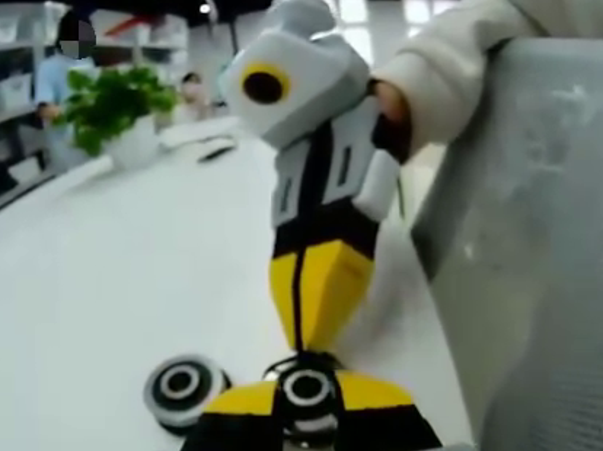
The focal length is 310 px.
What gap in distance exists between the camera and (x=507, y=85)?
0.622ft

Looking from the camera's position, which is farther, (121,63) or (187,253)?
(121,63)

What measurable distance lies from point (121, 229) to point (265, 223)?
0.201 meters

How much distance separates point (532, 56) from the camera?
156 millimetres

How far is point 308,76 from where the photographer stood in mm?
153

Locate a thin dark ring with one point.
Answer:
(303, 358)

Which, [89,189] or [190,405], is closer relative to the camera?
[190,405]

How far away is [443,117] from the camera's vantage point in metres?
0.207

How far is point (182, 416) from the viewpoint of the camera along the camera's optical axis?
108mm

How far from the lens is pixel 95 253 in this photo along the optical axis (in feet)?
0.985

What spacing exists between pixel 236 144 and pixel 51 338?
662 mm

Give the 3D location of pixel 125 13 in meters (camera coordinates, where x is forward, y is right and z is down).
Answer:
(2.855, -2.270, -2.789)

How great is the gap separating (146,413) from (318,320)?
10.5 centimetres

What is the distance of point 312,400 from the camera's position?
0.113 metres

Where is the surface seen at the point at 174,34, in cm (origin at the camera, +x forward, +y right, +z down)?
(346.2, -176.3, -268.5)

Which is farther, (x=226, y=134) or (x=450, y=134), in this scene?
(x=226, y=134)

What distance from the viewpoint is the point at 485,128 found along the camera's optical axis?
0.716ft

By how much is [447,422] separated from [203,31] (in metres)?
5.608
